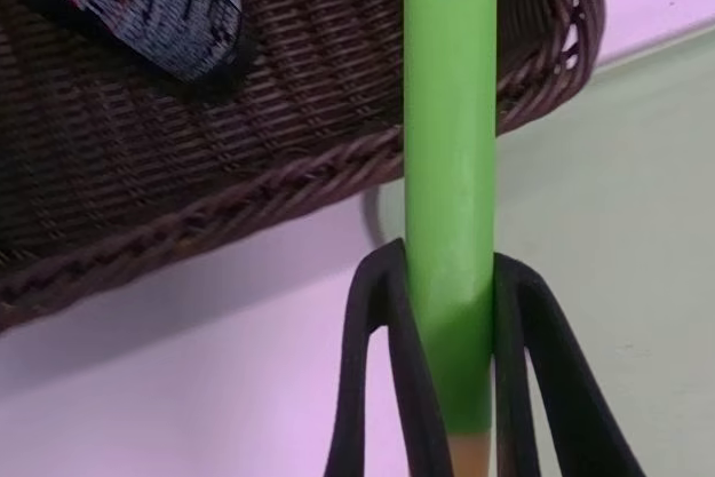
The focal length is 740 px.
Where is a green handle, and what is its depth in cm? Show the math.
Location: (449, 18)
Edge pixels: (405, 185), (493, 185)
Size in pixels = 493 - 405 = 88 px
Real size ≈ 1.4 cm
Distance = focal length * real size / size in pixels = 740 * 1.4 / 88 = 11.8 cm
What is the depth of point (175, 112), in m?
0.329
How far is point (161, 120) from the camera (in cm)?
32.9
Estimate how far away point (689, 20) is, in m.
0.324
